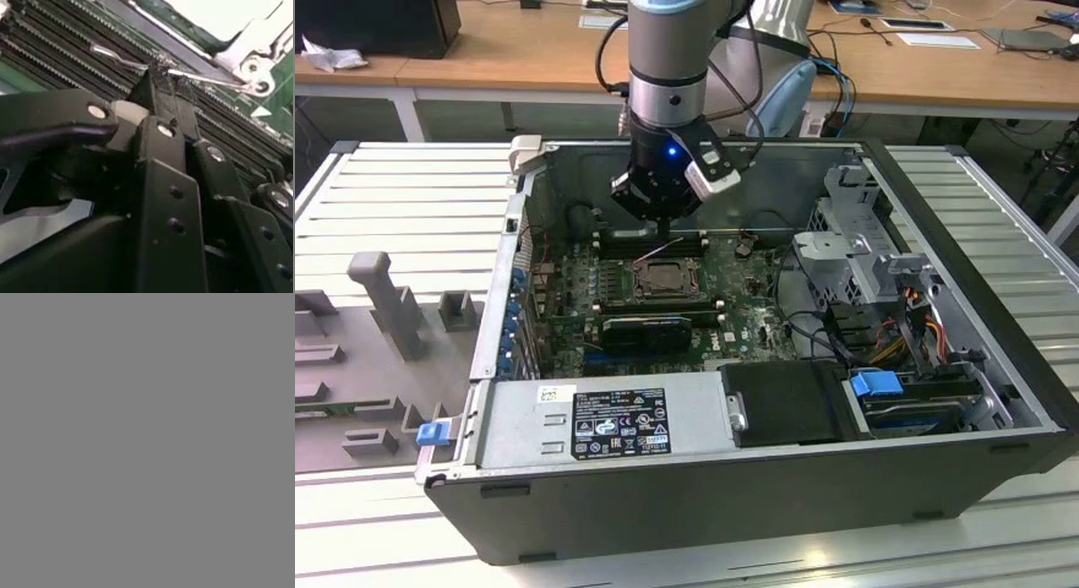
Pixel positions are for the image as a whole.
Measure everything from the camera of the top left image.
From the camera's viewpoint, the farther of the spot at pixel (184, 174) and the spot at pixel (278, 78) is the spot at pixel (278, 78).
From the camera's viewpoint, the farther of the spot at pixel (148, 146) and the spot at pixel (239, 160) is the spot at pixel (239, 160).
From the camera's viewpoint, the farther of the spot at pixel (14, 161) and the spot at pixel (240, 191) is the spot at pixel (240, 191).
